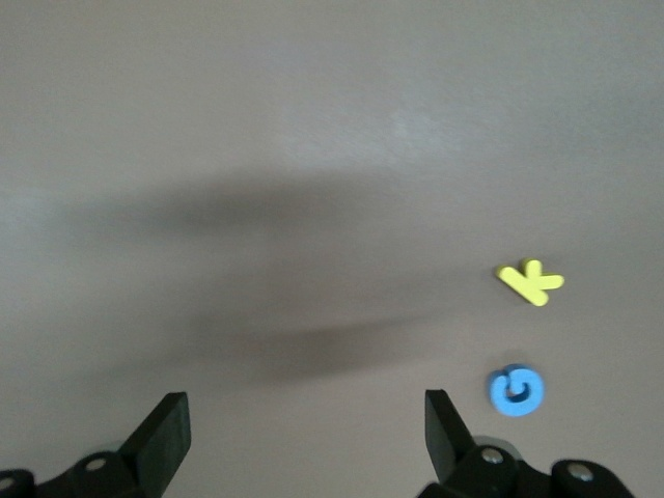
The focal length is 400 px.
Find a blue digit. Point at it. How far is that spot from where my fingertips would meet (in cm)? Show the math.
Where the fingertips would meet: at (307, 396), depth ≈ 16.4 cm
Blue digit: at (515, 386), depth ≈ 24.2 cm
Forward = object depth - fingertip depth = 24.2 - 16.4 = 7.8 cm
Right of the fingertips ≈ 12.0 cm
Down from the fingertips ≈ 2.3 cm
Total distance = √(forward² + right² + down²) = √(7.8² + 12.0² + 2.3²) = 14.5 cm
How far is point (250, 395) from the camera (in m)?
0.247
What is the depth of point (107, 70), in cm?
21.2
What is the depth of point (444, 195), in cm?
22.7
